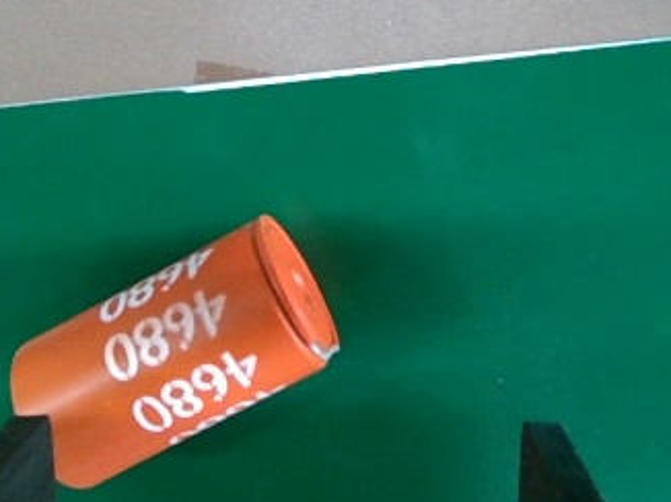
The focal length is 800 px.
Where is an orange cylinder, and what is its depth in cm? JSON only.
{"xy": [202, 340], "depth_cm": 18.8}
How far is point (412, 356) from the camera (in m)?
0.237
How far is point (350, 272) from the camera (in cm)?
23.6
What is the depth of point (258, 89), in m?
0.232
